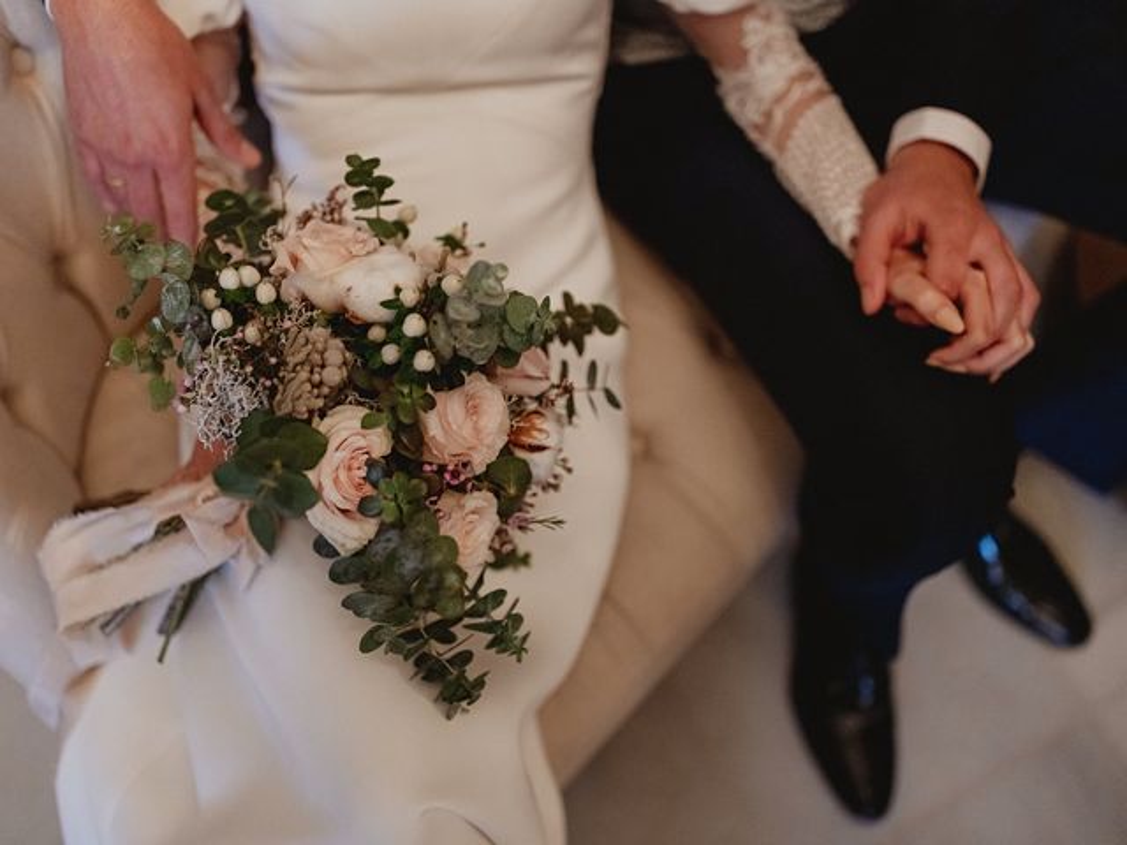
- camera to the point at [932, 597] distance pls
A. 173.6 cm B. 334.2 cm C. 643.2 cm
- A
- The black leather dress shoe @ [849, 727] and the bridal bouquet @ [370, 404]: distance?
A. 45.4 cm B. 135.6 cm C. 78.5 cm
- C
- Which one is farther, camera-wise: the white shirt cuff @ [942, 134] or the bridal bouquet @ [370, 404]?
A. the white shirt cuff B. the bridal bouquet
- A
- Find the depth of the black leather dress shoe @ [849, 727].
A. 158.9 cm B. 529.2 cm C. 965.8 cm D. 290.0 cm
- A
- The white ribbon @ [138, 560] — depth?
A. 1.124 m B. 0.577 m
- A
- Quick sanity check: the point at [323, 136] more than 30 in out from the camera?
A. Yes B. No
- A
